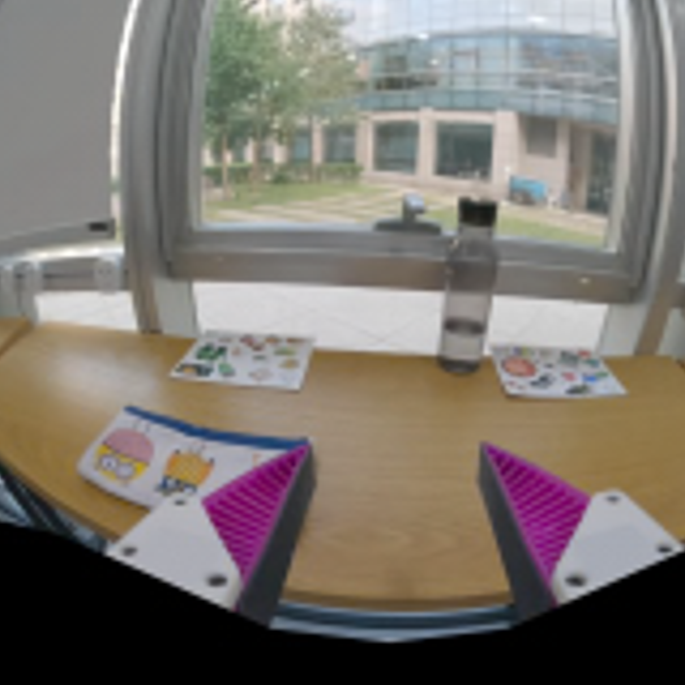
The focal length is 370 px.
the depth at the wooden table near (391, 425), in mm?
449
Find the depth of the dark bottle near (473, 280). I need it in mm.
477
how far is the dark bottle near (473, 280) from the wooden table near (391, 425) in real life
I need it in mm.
220
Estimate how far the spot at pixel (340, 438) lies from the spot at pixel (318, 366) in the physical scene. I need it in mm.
161
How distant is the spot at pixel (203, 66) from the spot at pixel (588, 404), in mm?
864
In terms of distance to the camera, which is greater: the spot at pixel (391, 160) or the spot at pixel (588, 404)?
spot at pixel (391, 160)
